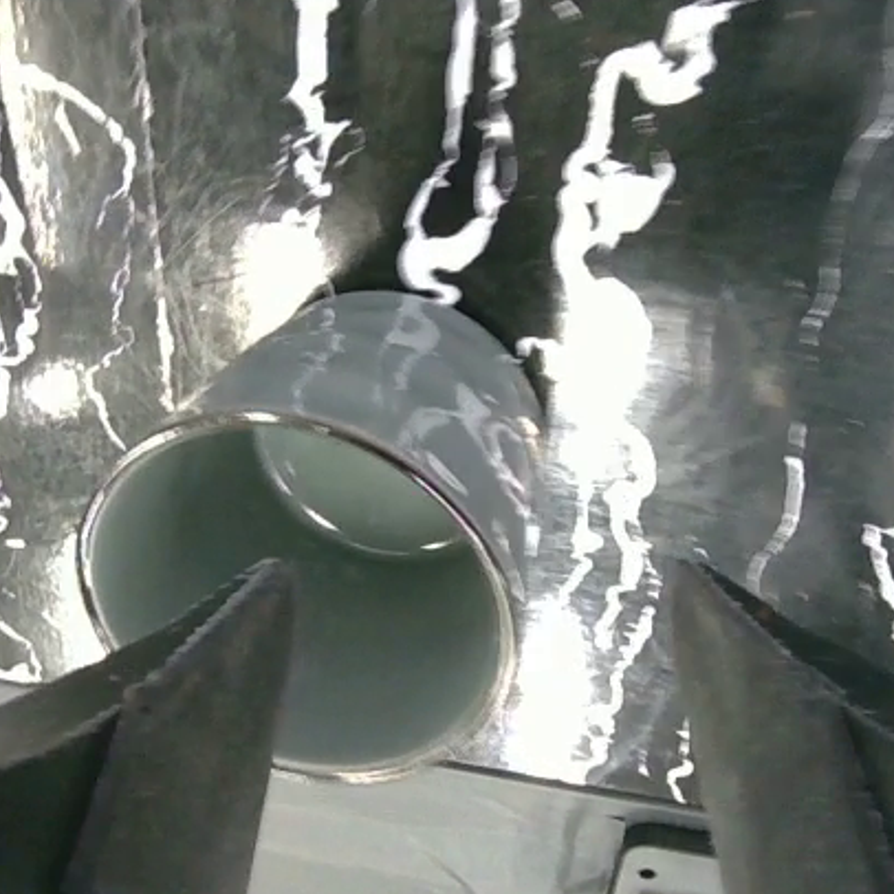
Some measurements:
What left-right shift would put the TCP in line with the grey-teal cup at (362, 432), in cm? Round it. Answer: Left 2 cm
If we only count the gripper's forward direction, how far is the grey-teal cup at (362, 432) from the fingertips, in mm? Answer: 21 mm
